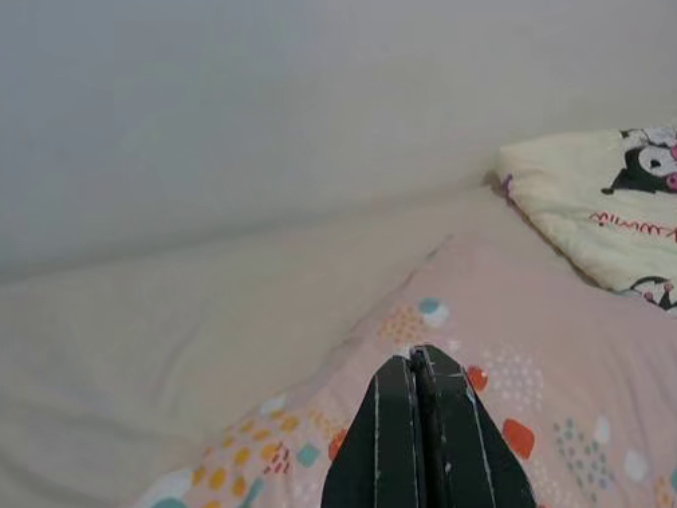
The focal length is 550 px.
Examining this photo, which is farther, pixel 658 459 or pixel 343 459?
pixel 658 459

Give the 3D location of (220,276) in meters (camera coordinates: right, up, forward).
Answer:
(-0.178, -0.036, 0.855)

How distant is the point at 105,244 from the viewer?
0.91 metres

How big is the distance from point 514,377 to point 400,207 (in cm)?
54.7

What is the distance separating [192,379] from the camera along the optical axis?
2.263 feet

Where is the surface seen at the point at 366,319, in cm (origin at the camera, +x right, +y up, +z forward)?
(3.1, -7.3, 60.1)

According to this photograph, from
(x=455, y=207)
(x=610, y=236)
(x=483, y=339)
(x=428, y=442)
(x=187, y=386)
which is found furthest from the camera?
(x=455, y=207)

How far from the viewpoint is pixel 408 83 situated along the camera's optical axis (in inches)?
35.97

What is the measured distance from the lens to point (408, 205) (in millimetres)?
1004

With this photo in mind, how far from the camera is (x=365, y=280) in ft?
2.72

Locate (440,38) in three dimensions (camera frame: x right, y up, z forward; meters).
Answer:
(0.165, 0.346, 0.892)

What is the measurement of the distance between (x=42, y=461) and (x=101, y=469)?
68mm

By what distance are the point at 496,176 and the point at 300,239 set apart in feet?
1.35

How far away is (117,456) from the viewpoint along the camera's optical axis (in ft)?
1.97

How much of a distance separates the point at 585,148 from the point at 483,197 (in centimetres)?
20.6

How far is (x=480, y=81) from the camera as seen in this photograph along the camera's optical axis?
951mm

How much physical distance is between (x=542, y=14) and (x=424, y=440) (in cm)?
100.0

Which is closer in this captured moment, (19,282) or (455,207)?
(19,282)

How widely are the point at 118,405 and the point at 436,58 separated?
0.70 metres

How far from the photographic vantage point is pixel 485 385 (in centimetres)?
48.2

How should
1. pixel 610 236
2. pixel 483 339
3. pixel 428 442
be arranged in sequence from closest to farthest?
pixel 428 442 → pixel 483 339 → pixel 610 236

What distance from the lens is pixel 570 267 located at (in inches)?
32.78

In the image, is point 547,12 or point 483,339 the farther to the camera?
point 547,12
